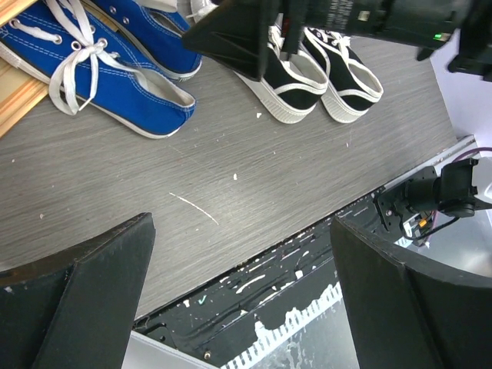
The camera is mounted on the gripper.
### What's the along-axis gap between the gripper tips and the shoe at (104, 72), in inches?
Around 8.3 inches

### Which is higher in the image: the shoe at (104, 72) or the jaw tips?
The shoe at (104, 72)

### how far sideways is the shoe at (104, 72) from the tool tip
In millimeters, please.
Left 149 millimeters

